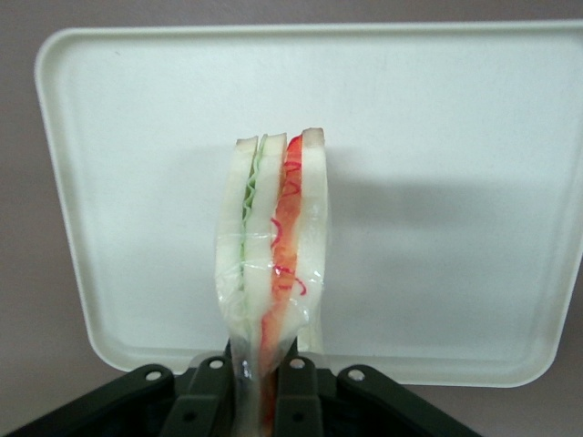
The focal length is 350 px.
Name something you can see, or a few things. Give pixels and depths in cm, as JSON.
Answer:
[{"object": "tray", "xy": [438, 137], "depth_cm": 24.0}, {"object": "wrapped wedge", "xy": [273, 246], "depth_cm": 14.9}]

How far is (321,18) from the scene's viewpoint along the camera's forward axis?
0.224 meters

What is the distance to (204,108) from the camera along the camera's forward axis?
244 millimetres

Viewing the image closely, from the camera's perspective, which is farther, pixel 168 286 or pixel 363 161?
pixel 168 286

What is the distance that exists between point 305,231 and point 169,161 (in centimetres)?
14.9

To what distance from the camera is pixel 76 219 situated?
0.897ft

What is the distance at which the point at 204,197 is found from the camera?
263mm

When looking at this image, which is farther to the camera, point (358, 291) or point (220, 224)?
point (358, 291)

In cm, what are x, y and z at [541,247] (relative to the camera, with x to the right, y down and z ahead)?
(18.2, 1.8, 25.9)

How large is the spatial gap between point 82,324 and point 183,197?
0.155m

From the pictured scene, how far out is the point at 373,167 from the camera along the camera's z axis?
0.249 m

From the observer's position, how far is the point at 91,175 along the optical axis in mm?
264

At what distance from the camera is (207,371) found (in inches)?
4.48

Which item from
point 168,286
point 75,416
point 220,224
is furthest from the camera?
point 168,286

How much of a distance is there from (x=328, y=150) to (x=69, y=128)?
7.34 inches

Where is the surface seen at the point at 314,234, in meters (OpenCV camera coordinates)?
(0.009, 0.005, 0.153)

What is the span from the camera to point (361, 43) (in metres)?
0.226

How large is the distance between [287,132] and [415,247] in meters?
0.127
